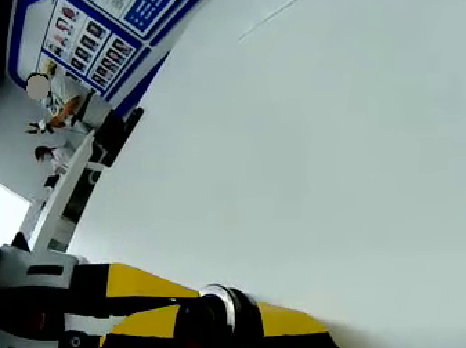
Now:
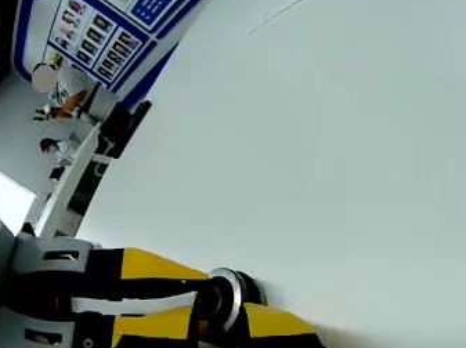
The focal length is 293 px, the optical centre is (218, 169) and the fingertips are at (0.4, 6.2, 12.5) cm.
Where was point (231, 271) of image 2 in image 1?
[224, 288]
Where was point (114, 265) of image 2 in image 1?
[99, 282]
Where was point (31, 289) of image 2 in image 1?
[14, 305]
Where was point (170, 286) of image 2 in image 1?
[159, 302]
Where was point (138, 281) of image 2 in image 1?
[125, 298]
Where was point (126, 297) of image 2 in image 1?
[113, 314]
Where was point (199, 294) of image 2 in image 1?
[186, 307]
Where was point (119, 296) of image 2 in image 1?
[106, 313]
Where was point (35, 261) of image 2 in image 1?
[19, 276]
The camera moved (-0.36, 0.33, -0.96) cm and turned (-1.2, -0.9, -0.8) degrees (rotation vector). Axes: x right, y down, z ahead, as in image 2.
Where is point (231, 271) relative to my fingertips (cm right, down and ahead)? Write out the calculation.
Match in image 1: (224, 288)
Lens distortion: too large to triangulate
Estimated depth: about 14.1 cm
Right of the camera: about 0.7 cm
Down from the camera: about 5.1 cm
From the fingertips = (right, down, depth) - fingertips = (0.7, 5.1, 14.1) - (0.4, 6.2, 12.5) = (0.3, -1.1, 1.6) cm
Between the fingers? no
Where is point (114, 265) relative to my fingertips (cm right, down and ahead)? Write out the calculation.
Match in image 1: (99, 282)
Lens distortion: too large to triangulate
Estimated depth: about 14.1 cm
Right of the camera: about -5.5 cm
Down from the camera: about 5.1 cm
From the fingertips = (right, down, depth) - fingertips = (-5.5, 5.1, 14.1) - (0.4, 6.2, 12.5) = (-5.9, -1.1, 1.6) cm
Between the fingers? no
